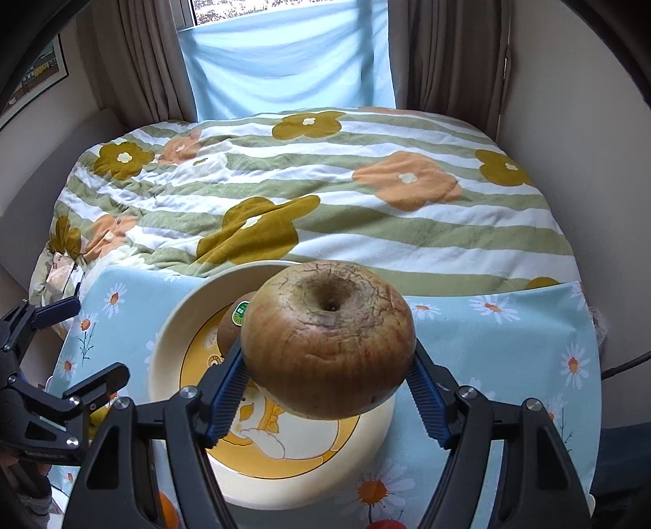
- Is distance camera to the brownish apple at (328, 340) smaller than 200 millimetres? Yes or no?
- yes
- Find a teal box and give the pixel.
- no teal box visible
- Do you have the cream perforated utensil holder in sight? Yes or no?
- no
